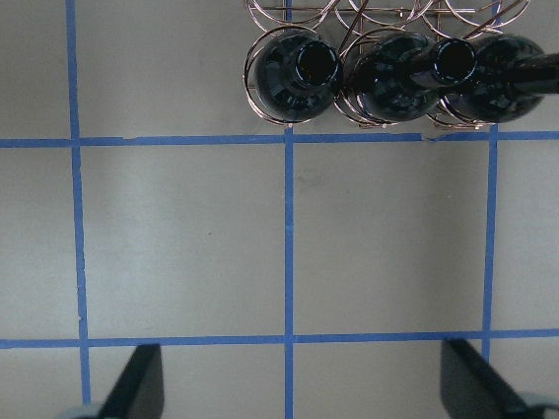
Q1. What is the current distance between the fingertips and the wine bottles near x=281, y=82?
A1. Approximately 8.7 inches.

